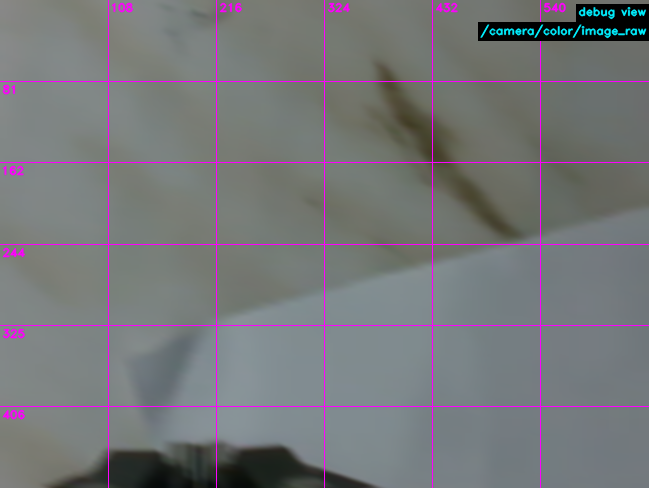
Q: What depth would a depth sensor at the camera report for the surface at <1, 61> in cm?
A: 33.6
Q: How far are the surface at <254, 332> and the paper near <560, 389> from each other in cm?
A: 9.2
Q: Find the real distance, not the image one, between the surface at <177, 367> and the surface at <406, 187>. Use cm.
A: 8.9
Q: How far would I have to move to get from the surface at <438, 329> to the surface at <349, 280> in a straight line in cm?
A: 3.0
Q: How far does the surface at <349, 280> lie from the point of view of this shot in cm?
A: 34.4
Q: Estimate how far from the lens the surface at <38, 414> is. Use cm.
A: 34.7
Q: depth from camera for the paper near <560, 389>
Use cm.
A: 34.8
